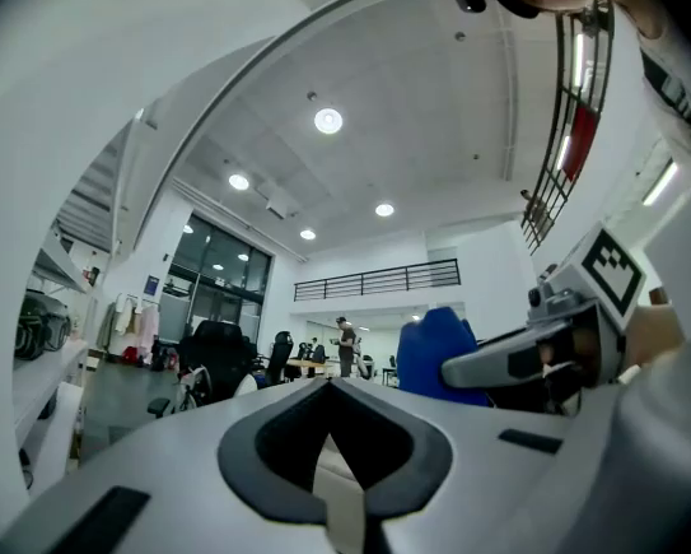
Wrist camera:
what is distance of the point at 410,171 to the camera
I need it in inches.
200 inches
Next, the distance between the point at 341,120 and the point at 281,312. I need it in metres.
6.17 metres
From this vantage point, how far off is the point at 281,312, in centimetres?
682 centimetres
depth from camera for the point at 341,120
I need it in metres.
3.06 metres
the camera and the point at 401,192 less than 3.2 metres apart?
no
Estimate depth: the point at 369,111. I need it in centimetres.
364 centimetres
